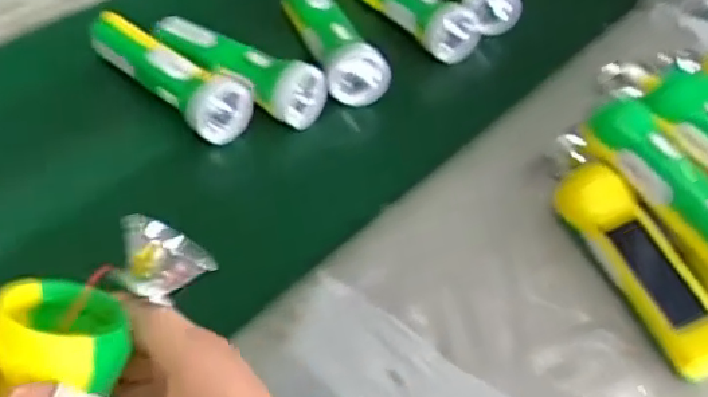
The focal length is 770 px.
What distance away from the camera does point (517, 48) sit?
4.449 ft

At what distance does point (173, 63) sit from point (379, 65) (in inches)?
7.16

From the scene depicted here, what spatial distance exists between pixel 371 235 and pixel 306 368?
119 millimetres

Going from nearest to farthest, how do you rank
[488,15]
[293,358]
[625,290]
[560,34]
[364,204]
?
[293,358]
[625,290]
[364,204]
[488,15]
[560,34]

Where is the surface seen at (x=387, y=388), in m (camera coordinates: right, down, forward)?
(0.021, 0.121, 0.489)

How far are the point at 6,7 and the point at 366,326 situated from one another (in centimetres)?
49.8

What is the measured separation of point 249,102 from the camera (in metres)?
0.64

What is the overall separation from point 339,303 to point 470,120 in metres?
0.40

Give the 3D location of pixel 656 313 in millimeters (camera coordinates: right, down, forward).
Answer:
(200, 76, 525)

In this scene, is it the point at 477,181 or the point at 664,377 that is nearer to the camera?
the point at 664,377

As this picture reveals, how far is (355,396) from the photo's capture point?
19.08 inches

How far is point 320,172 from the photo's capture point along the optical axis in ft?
2.12

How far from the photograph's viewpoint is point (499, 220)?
585 mm

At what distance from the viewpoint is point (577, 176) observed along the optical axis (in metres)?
0.60

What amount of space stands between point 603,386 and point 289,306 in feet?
0.70

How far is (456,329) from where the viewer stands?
525 mm

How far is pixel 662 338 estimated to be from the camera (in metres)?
0.52

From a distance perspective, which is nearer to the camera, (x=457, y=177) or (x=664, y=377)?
(x=664, y=377)

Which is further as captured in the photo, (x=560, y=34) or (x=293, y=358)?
(x=560, y=34)

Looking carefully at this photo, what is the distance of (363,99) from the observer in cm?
69.3

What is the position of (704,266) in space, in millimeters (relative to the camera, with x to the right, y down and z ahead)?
(236, 46, 535)

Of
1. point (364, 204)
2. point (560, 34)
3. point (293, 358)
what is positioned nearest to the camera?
point (293, 358)

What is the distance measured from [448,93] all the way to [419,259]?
0.32 metres
